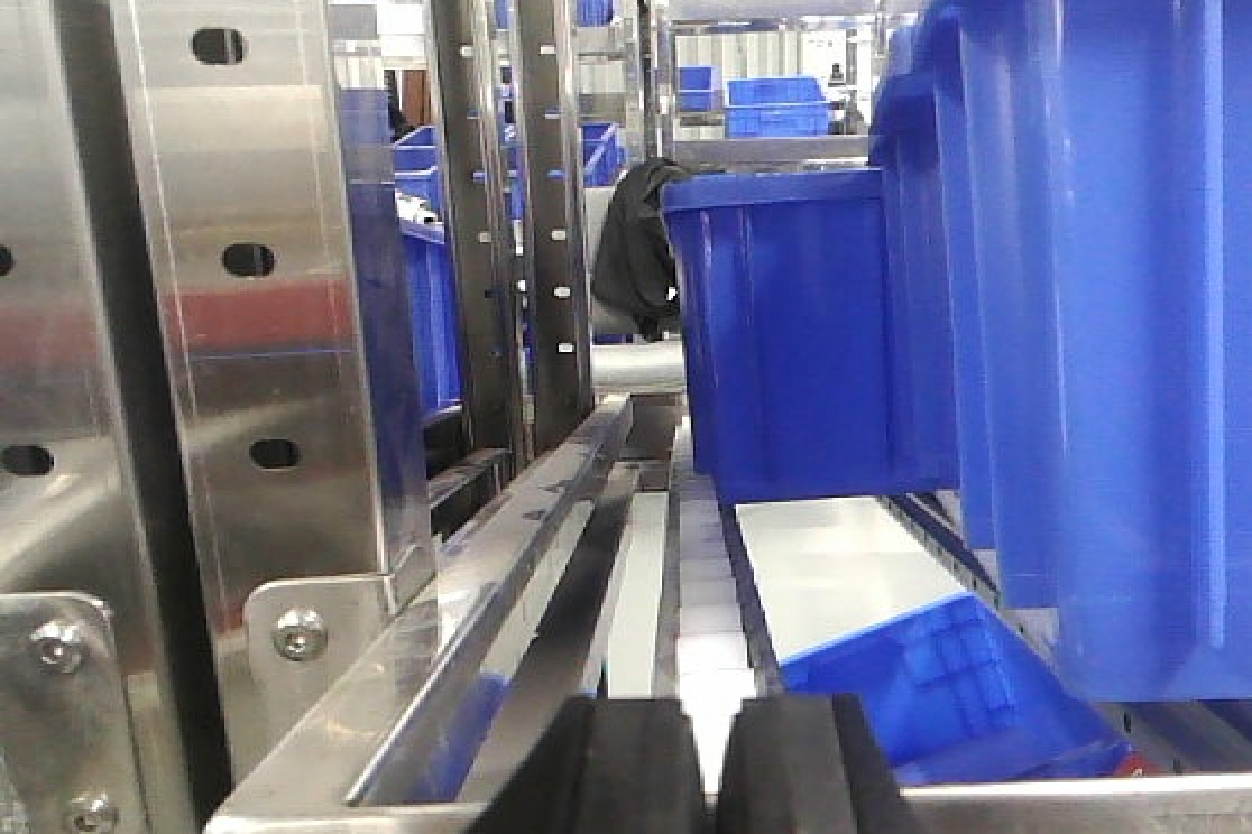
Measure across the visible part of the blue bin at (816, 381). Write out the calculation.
Real size ≈ 17.0 cm
Opposite edges: (800, 175), (825, 497)
Size in the image = √((825 - 800)² + (497 - 175)²) = 323 px
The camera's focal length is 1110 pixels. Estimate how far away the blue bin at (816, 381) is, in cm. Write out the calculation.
Depth = focal length × real size / size in the image = 1110 × 17.0 / 323 = 58.4 cm
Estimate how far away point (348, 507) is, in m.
0.293
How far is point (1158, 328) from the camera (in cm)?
24.1
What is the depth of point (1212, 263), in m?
0.233
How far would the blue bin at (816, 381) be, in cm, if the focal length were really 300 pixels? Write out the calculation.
Depth = focal length × real size / size in the image = 300 × 17.0 / 323 = 15.8 cm
